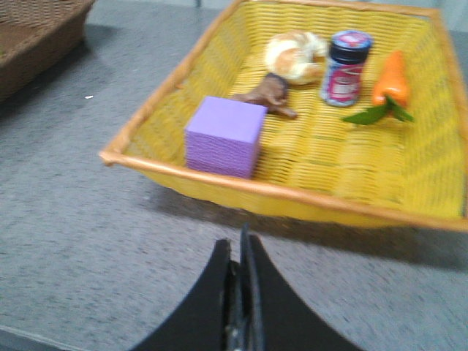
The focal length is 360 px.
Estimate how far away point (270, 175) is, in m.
0.355
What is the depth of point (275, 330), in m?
0.067
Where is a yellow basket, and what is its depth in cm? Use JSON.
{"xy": [392, 172], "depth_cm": 36.3}
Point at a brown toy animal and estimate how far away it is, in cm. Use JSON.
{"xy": [270, 93], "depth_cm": 42.0}
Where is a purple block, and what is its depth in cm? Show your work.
Pixel: (223, 129)
Edges: (185, 129), (258, 143)
Size in pixels = √((258 - 185)² + (143 - 129)²) = 74 px
True size ≈ 6.4 cm
Distance = focal length · true size / size in pixels = 360 · 6.4 / 74 = 31.1 cm
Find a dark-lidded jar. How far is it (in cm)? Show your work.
Pixel: (349, 47)
Edges: (336, 105), (354, 30)
Size in pixels = √((354 - 336)² + (105 - 30)²) = 77 px
True size ≈ 8.6 cm
Distance = focal length · true size / size in pixels = 360 · 8.6 / 77 = 40.2 cm
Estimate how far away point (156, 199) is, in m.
0.350
